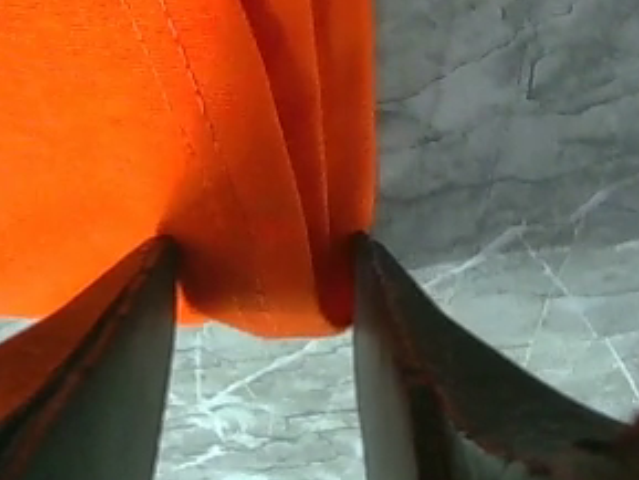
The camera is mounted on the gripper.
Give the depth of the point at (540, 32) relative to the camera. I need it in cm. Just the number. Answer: 11.2
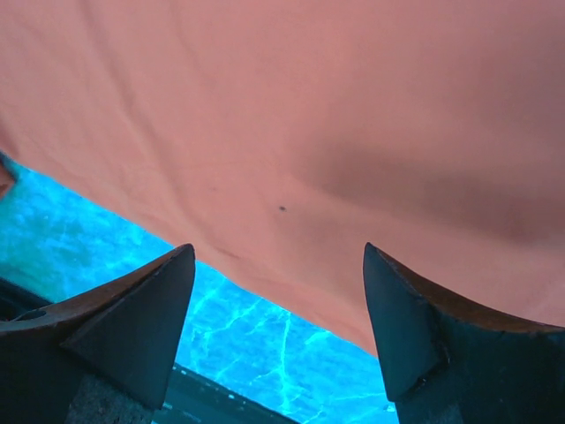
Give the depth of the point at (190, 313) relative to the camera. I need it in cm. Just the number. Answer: 29.1
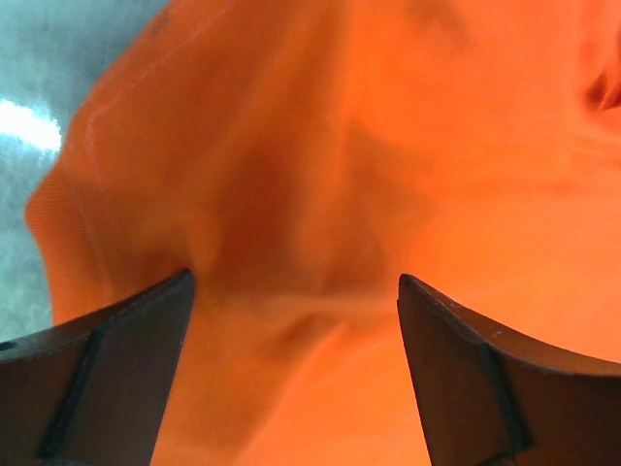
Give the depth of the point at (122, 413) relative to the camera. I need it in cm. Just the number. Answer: 9.5
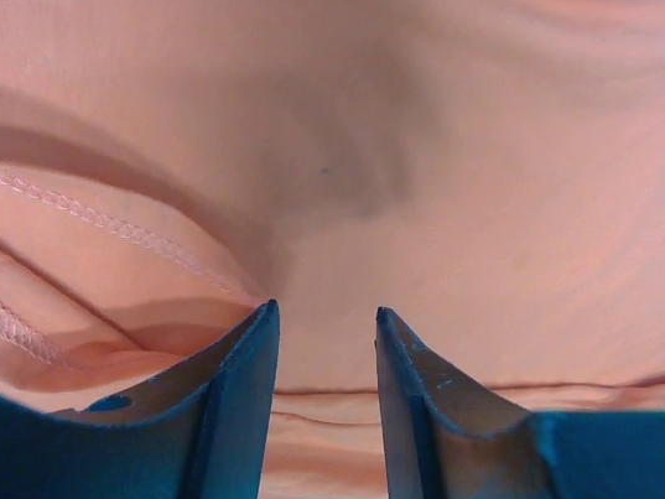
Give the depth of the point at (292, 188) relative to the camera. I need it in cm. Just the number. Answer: 16.4
